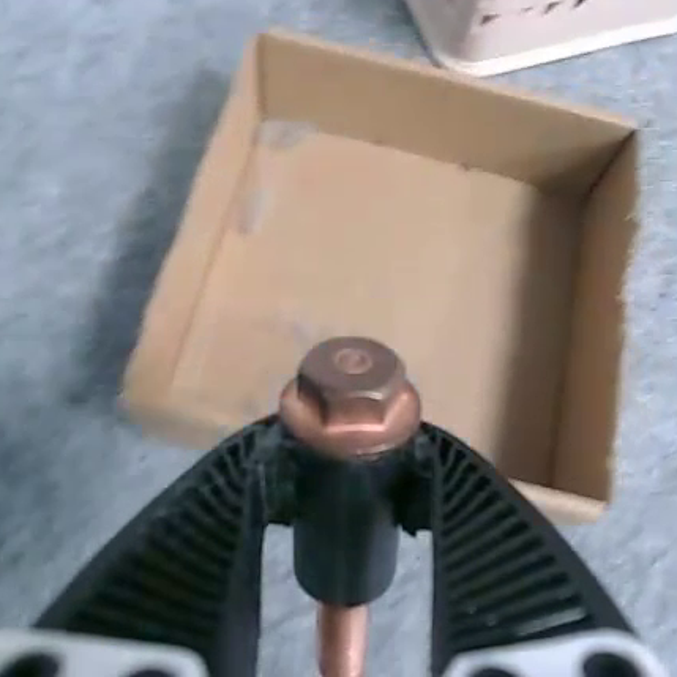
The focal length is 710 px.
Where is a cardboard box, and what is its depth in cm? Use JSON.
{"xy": [441, 215], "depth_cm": 31.4}
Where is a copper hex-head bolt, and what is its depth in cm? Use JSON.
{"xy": [349, 404], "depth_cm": 10.6}
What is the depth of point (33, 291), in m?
0.278
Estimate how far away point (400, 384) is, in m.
0.110
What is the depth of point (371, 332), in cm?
28.7
